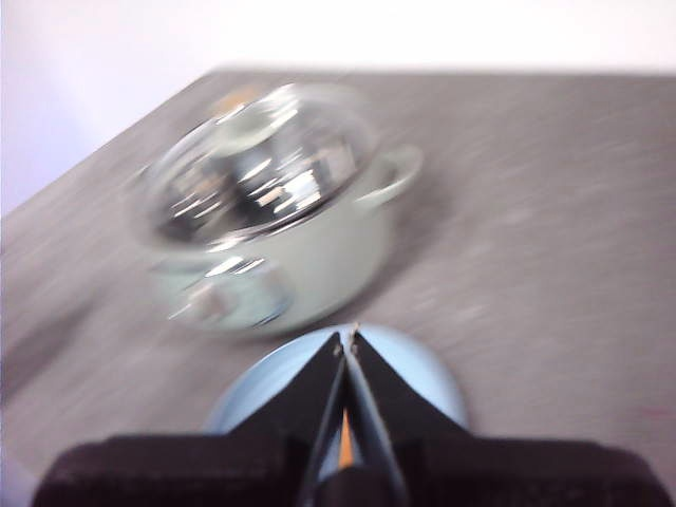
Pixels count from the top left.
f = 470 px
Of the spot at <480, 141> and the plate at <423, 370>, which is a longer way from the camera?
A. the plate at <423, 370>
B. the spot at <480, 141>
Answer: B.
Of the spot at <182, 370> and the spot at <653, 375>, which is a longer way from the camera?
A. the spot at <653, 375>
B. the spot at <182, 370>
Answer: B.
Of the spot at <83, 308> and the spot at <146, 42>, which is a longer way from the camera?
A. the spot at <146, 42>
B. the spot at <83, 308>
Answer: A.
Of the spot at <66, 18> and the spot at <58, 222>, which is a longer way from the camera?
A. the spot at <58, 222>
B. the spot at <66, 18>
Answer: B.
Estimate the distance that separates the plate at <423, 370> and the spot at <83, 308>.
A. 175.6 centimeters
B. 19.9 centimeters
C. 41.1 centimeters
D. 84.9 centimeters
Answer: C.
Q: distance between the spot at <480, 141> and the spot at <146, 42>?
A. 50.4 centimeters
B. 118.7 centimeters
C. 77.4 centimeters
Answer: C.
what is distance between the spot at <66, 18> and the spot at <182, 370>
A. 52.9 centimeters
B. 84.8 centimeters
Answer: B.
